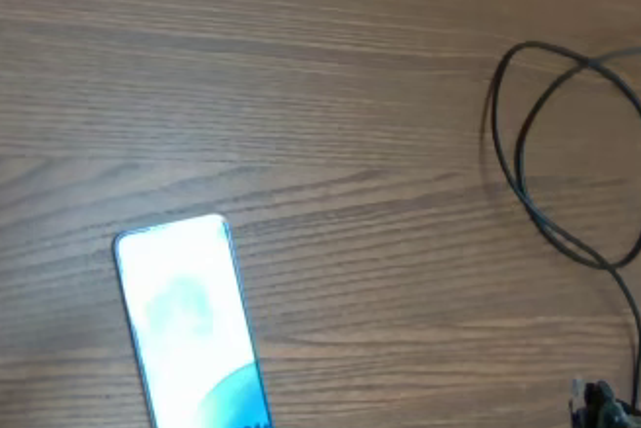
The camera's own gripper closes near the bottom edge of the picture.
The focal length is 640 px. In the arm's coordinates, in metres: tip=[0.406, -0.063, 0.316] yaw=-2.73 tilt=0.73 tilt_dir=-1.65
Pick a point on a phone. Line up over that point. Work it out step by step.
Phone: pixel (172, 256)
Going straight down, the gripper lands at: (70, 339)
Error right in the picture ≈ 0.059 m
Error up in the picture ≈ 0.053 m
Picture right, in the arm's axes = (cos(yaw), sin(yaw)) = (cos(-2.73), sin(-2.73)) = (-0.916, -0.400)
Picture up, in the arm's axes = (-sin(yaw), cos(yaw)) = (0.400, -0.916)
Move = error right × picture right + error up × picture up = 0.059 × (-0.916, -0.400) + 0.053 × (0.400, -0.916) = (-0.033, -0.072) m
Target = tip + move = (0.406, -0.063) + (-0.033, -0.072) = (0.373, -0.135) m
Distance to move = √((-0.033)² + (-0.072)²) = 0.079 m
Already lined up (within 0.02 m)? 0.079 ≥ 0.02, so no
